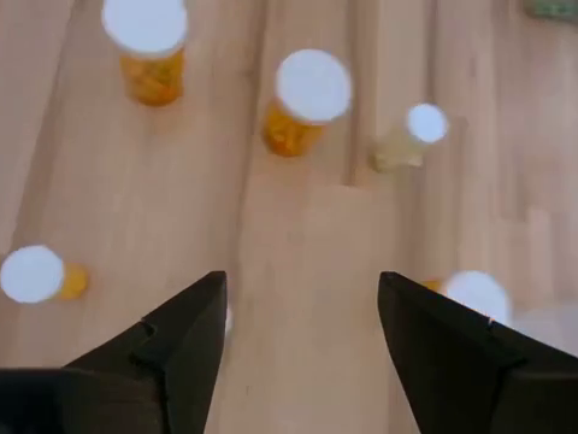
I want the one farther from the camera, the surface at [318, 341] or the bottles at [295, 107].
Answer: the surface at [318, 341]
I want the one farther from the camera, the surface at [184, 91] or the surface at [472, 121].
Answer: the surface at [472, 121]
I want the one farther from the camera, the surface at [554, 139] or the surface at [145, 246].
Answer: the surface at [554, 139]
I want the one farther from the camera, the surface at [74, 236] or the surface at [489, 396].
Answer: the surface at [74, 236]
What distance is there between the surface at [489, 396] and the surface at [554, 139]?
Answer: 36.7 cm
